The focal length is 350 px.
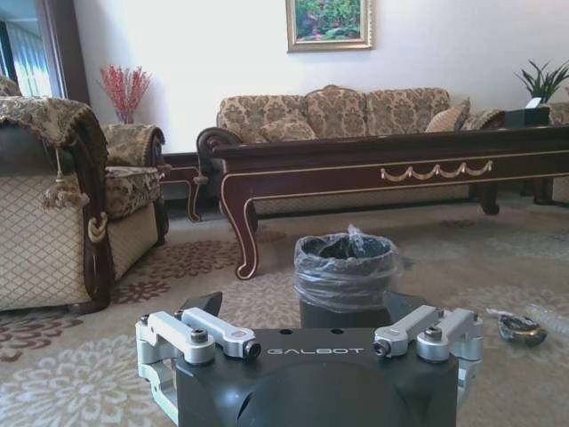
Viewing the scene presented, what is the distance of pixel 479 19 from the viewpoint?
3.27 m

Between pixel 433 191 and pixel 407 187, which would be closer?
pixel 407 187

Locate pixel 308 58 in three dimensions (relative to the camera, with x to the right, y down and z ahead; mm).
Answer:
(209, -1471, 3202)

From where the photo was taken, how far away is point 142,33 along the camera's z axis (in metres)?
3.02

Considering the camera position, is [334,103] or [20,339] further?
[334,103]

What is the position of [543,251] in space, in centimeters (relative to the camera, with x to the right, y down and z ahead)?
(105.8, 13.4, 142.8)

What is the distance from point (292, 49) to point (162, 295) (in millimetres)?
2685

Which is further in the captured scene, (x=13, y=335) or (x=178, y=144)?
(x=178, y=144)

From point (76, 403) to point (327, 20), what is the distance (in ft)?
11.01

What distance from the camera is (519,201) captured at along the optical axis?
2.52 meters

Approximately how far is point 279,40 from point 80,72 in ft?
5.68

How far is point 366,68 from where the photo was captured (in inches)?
128.57

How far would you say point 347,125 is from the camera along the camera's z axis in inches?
118.91

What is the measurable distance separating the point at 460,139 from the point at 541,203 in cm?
151.7

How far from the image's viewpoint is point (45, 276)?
3.442 feet

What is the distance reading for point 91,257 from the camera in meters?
1.09

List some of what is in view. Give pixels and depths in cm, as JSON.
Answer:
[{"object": "trash bin", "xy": [346, 278], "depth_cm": 69.0}]

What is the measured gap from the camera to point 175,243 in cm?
197.5
